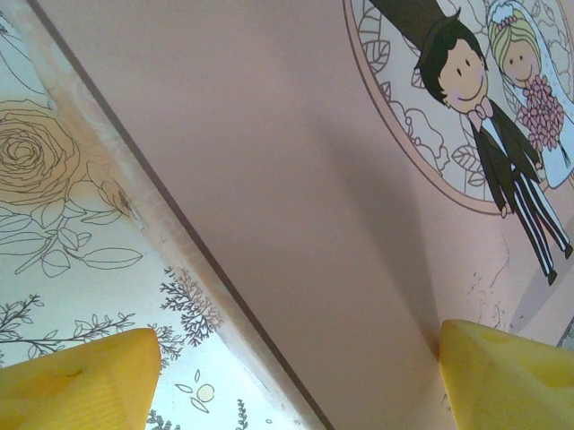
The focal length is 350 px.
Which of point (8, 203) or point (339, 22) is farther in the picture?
point (8, 203)

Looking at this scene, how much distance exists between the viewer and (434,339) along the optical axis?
94mm

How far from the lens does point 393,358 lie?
0.09m

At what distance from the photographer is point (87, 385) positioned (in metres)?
0.07

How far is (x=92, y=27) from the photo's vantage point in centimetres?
6.3

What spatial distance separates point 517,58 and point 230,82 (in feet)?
0.35

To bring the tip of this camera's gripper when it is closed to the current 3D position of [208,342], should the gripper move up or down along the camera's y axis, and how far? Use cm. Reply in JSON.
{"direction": "down", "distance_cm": 2.0}

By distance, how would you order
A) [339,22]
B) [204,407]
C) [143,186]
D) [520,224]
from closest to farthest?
[143,186] → [339,22] → [520,224] → [204,407]

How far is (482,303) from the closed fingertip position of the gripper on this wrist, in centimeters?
5.7

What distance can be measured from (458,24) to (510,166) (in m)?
0.05

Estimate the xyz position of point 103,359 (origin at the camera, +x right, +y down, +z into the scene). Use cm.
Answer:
(-4.0, 3.1, 7.3)

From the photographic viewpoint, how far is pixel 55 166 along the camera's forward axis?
130mm

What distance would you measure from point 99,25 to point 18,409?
69 millimetres

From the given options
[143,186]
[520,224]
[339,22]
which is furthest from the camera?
[520,224]

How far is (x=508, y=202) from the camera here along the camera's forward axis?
0.365ft

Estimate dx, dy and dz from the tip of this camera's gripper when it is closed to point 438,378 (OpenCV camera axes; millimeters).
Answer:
(38, 10, 0)

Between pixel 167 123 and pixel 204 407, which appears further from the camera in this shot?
pixel 204 407

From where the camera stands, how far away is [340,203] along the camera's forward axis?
0.09 meters

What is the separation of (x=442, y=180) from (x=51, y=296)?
138mm

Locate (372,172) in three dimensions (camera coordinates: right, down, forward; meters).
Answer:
(0.021, -0.011, 0.089)

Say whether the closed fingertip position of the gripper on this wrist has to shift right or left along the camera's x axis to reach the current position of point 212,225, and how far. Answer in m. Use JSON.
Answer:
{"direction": "left", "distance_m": 0.018}

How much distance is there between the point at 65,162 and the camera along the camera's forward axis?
0.13 meters

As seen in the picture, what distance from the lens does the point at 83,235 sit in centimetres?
13.2

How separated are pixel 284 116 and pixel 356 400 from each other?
0.07 m

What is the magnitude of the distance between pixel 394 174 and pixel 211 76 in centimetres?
5.1

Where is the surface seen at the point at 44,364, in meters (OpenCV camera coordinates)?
(-0.052, 0.031, 0.073)

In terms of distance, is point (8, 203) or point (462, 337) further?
point (8, 203)
